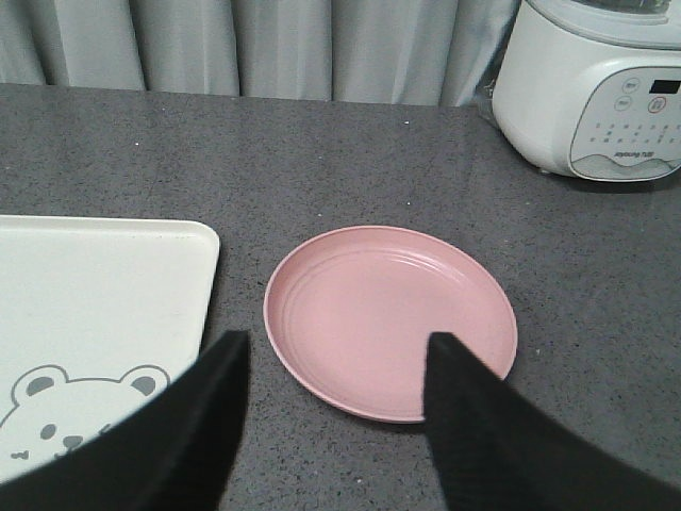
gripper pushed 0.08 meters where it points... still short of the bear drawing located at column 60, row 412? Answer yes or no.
yes
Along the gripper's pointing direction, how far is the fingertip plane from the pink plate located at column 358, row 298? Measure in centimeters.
29.6 centimeters
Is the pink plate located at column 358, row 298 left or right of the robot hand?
right
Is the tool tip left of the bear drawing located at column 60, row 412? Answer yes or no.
no
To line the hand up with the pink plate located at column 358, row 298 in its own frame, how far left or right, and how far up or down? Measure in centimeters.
2.0 centimeters right; 13.6 centimeters down
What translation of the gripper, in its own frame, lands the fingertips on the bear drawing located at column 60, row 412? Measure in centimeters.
18.1 centimeters left; 16.1 centimeters down; 18.6 centimeters forward
